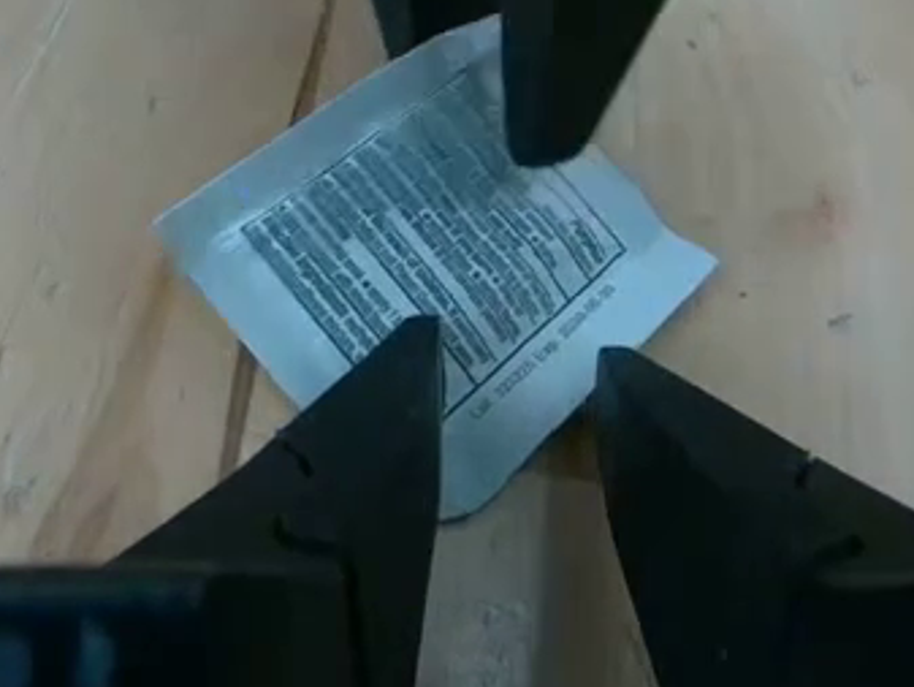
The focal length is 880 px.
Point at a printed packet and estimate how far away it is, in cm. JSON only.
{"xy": [429, 264], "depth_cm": 10.4}
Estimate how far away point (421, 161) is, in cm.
10.9
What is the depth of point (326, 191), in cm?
10.5
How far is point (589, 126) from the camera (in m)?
0.104
